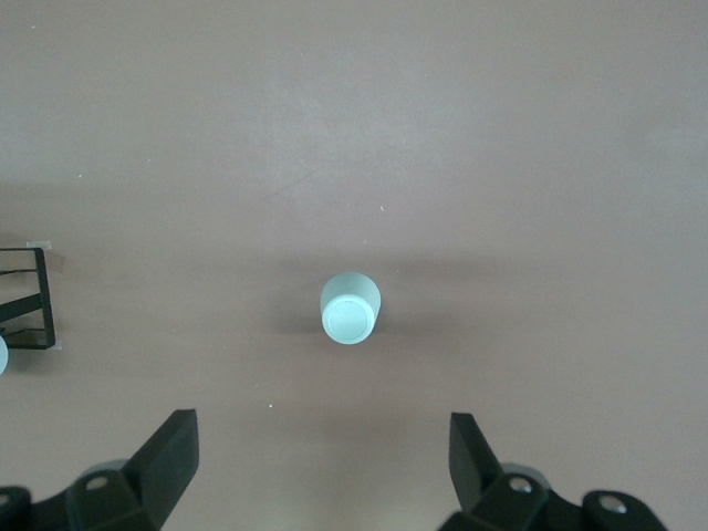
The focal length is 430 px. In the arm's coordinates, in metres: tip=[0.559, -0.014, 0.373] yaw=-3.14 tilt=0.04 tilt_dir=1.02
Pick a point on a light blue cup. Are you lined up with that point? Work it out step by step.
Light blue cup: pixel (350, 301)
Where the gripper would land: (351, 270)
Gap right in the image ≈ 0.000 m
Gap up in the image ≈ -0.021 m
Image right, in the arm's axes = (cos(yaw), sin(yaw)) = (cos(-3.14), sin(-3.14)) = (-1.000, -0.002)
Image up, in the arm's axes = (-sin(yaw), cos(yaw)) = (0.002, -1.000)
Move = gap right · image right + gap up · image up = 0.000 · (-1.000, -0.002) + (-0.021) · (0.002, -1.000) = (0.000, 0.021) m
Goal = tip + move = (0.559, -0.014) + (0.000, 0.021) = (0.559, 0.007) m
Length of the move = √(0.000² + 0.021²) = 0.021 m
Lined up (within 0.02 m)? 0.021 ≥ 0.02, so no
